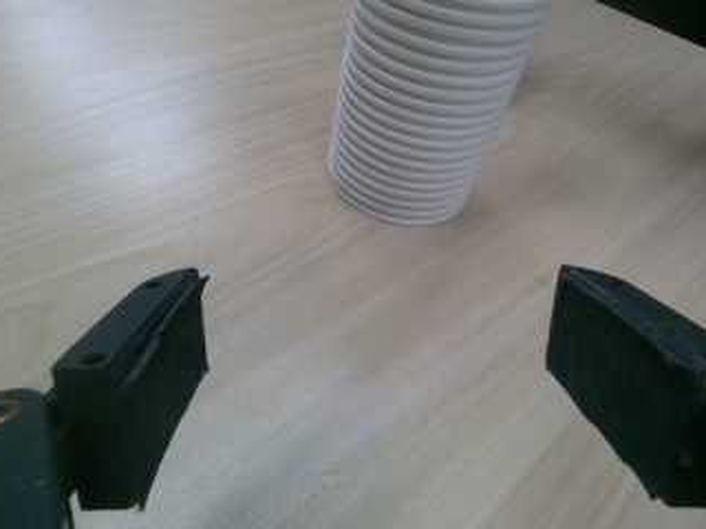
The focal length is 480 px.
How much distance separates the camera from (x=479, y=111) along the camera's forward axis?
18.7cm

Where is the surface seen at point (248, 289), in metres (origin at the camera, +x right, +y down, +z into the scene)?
(-0.041, 0.010, 0.185)

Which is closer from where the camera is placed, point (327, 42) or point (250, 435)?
point (250, 435)

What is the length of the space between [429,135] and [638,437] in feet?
0.456

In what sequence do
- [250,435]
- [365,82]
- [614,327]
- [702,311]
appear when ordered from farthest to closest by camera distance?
[702,311], [365,82], [250,435], [614,327]

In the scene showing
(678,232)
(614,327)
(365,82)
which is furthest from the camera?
(678,232)

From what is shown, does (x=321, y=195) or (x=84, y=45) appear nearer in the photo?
(x=321, y=195)

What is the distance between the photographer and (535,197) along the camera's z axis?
0.256 meters

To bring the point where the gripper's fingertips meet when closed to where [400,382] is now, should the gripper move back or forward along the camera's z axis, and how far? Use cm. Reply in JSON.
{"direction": "forward", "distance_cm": 5.6}

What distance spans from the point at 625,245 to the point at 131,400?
0.244 m

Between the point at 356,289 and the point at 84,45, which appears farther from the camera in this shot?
the point at 84,45

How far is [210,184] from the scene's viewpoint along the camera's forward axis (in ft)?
0.728

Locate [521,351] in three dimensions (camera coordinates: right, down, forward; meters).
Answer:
(0.065, 0.034, 0.188)

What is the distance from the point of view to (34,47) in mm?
276

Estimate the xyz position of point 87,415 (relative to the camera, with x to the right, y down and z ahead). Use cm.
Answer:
(-3.6, 2.0, 6.2)

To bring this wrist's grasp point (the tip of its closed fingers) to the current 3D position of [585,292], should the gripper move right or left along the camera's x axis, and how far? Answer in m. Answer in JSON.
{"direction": "right", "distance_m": 0.038}

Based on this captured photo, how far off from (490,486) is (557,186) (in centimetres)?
17.5

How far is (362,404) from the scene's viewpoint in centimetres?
16.2

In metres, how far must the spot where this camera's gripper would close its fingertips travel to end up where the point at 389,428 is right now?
0.065

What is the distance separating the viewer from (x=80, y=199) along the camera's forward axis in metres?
0.202

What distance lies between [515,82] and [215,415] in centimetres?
16.4

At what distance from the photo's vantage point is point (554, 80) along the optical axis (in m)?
0.358

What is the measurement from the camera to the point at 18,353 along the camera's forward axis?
152 millimetres

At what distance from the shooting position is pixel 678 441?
0.068 metres

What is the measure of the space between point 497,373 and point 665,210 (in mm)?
163

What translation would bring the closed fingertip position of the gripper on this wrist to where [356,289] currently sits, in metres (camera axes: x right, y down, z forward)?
(-0.003, 0.003, 0.081)

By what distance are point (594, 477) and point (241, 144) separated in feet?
0.684
